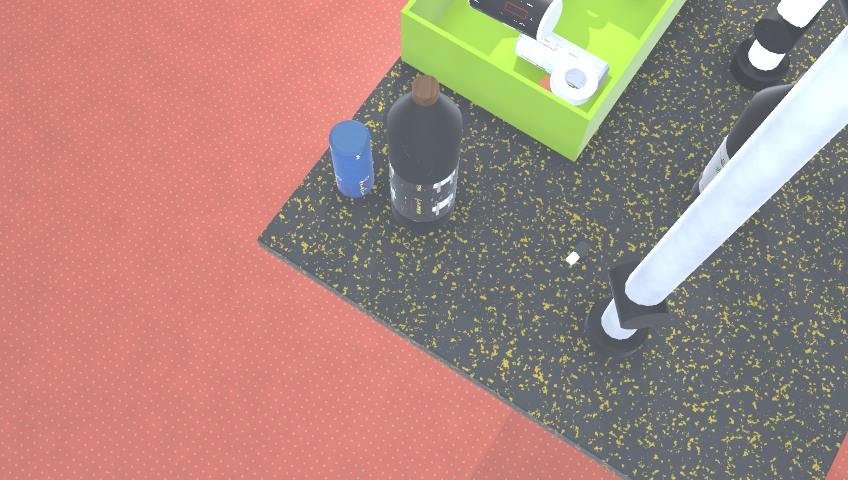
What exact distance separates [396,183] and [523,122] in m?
0.250

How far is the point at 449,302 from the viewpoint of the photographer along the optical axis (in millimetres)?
1211

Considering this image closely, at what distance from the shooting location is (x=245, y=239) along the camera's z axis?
6.738ft

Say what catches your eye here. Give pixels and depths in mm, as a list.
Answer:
- plug [578, 252]: 1224 mm
- bottle [424, 156]: 1033 mm

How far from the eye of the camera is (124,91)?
2194mm

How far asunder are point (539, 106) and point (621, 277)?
0.965 ft

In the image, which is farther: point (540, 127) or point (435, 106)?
point (540, 127)

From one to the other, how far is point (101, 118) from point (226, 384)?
2.406ft

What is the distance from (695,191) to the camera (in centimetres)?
125.0

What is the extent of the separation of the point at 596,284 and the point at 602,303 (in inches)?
2.04

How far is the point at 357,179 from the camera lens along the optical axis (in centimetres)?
121.0

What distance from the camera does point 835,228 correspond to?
1257 mm

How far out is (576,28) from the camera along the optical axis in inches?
54.01

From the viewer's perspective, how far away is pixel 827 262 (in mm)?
1238

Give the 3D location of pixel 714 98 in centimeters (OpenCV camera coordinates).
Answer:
(42.8, -20.8, 133.3)

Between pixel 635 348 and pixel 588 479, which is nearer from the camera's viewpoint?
pixel 635 348

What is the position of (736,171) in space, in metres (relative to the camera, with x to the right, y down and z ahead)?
(0.261, -0.057, 0.755)

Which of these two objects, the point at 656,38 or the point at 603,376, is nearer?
the point at 603,376
